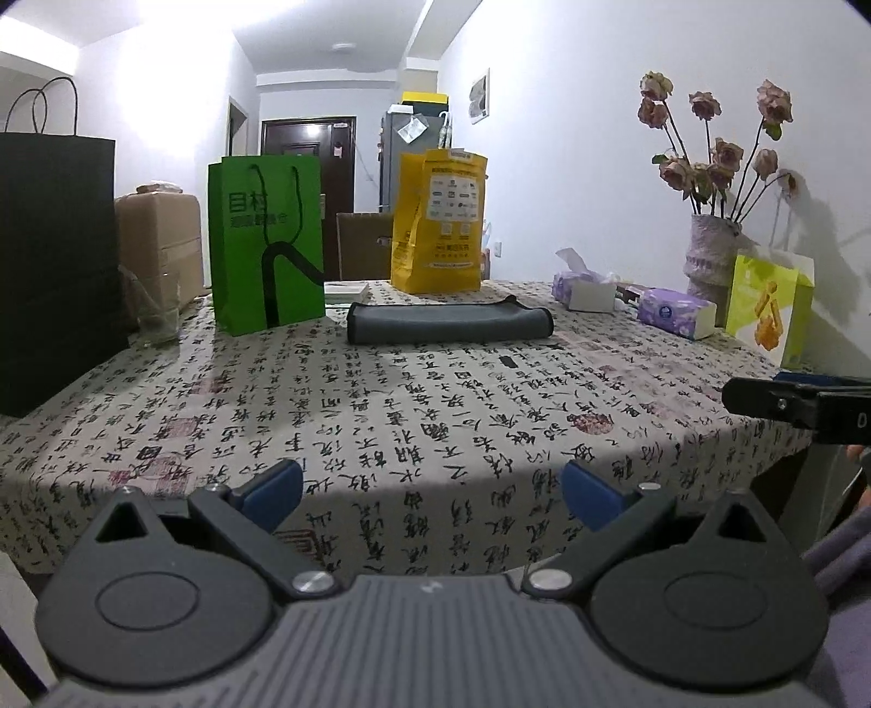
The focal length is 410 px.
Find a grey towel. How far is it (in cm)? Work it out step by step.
Position in the image: (449, 324)
Endpoints: (347, 326), (552, 316)
Size in pixels = √((552 − 347)² + (326 − 316)²) = 205 px
True size ≈ 29.8 cm
Depth = focal length × true size / size in pixels = 410 × 29.8 / 205 = 59.6 cm
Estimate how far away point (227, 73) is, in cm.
265.8
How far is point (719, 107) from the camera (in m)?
0.50
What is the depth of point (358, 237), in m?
1.50
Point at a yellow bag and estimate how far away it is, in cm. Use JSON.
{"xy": [439, 221], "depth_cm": 80.2}
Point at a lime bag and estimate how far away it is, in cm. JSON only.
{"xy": [768, 311], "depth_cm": 55.0}
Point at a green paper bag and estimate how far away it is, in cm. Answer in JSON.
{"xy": [267, 243], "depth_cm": 56.5}
